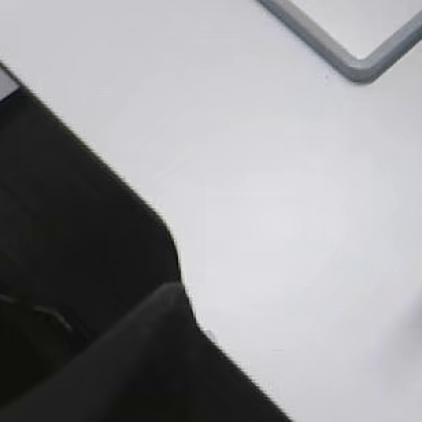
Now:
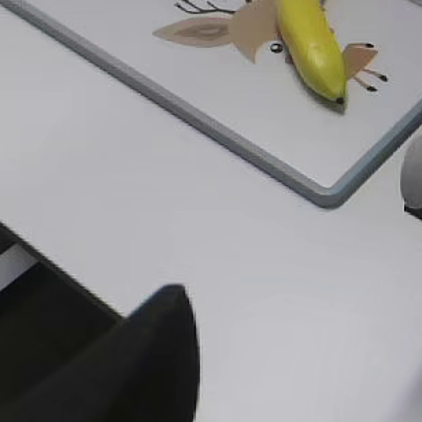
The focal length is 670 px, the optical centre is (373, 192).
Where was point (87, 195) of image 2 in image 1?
[87, 32]
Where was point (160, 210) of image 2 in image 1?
[170, 61]
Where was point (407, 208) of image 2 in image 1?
out of view
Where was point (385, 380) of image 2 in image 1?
[398, 285]
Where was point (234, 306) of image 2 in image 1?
[244, 184]
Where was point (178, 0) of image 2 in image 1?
out of view
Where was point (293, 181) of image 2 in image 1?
[322, 46]
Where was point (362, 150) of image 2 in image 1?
[404, 16]
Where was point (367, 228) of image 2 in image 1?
[399, 111]
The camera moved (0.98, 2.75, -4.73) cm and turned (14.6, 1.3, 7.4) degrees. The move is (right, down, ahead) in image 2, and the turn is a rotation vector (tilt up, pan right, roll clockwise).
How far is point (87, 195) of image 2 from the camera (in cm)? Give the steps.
Match in image 1: (87, 32)
Lens distortion: small
Without the rotation = (87, 32) rotated by (-14.6, -1.3, -7.4) degrees = (68, 243)
Parallax in y = 243 - 195 = 48 px
Pixels from centre = 243 - 192 = 51 px
Depth = (focal length * move down - pixels from centre * move ahead) / parallax = (670 * 2.75 - 51 * (-4.73)) / 48 = (1842.5 - (-241.23)) / 48 = 2083.73 / 48 = 43.4 cm
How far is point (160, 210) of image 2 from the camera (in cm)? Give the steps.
Match in image 1: (170, 61)
Lens distortion: small
Without the rotation = (170, 61) rotated by (-14.6, -1.3, -7.4) degrees = (152, 261)
Parallax in y = 261 - 210 = 51 px
Pixels from centre = 261 - 192 = 69 px
Depth = (focal length * move down - pixels from centre * move ahead) / parallax = (670 * 2.75 - 69 * (-4.73)) / 51 = (1842.5 - (-326.37)) / 51 = 2168.87 / 51 = 42.5 cm
